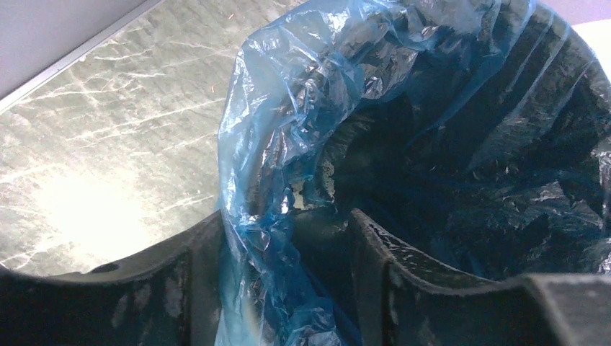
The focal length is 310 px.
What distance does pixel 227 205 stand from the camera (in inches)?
4.69

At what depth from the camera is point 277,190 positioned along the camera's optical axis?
12.3 cm

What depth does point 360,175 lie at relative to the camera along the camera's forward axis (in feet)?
1.24

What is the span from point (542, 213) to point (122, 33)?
42.8 centimetres

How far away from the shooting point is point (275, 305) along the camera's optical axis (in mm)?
123

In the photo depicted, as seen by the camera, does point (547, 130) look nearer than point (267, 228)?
No

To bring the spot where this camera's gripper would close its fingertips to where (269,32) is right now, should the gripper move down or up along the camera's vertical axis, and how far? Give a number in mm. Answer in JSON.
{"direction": "up", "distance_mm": 77}

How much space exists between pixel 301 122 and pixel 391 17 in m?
0.06

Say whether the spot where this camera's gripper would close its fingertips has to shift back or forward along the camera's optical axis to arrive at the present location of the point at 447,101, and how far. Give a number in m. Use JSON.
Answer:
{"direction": "forward", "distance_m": 0.098}

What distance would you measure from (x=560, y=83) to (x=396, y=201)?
0.587ft

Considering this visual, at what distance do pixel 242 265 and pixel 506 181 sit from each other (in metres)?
0.22

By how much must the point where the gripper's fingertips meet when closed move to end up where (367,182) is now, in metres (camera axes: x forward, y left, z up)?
(0.218, -0.081, 0.009)

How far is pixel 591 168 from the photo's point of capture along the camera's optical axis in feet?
0.65

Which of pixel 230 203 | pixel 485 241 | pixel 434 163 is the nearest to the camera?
pixel 230 203

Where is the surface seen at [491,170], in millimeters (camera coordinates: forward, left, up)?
(252, -153, 4)

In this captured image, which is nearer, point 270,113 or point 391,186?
point 270,113

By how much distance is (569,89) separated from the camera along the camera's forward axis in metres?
0.19

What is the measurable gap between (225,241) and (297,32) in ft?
0.29

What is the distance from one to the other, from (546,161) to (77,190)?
0.43 meters

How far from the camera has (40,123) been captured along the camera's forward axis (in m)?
0.32

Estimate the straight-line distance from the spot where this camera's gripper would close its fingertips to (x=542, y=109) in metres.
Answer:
0.18

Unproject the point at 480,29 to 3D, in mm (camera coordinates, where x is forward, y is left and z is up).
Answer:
(159, -91, 75)

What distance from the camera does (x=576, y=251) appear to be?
204 mm

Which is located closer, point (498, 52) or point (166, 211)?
point (498, 52)

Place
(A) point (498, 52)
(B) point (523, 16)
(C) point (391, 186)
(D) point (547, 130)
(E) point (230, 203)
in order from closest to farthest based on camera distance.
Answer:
(E) point (230, 203) < (B) point (523, 16) < (A) point (498, 52) < (D) point (547, 130) < (C) point (391, 186)

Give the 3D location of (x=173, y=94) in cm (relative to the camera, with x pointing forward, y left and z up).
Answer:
(35.6, 15.1, 9.3)

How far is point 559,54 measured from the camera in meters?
0.17
